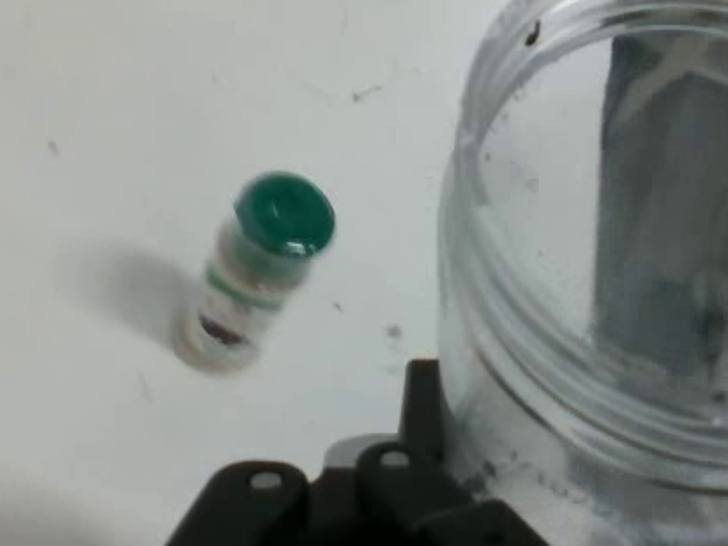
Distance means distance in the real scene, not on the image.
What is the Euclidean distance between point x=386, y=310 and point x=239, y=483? 377mm
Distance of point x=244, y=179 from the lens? 526mm
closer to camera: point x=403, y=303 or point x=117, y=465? point x=117, y=465
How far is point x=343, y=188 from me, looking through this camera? 546mm
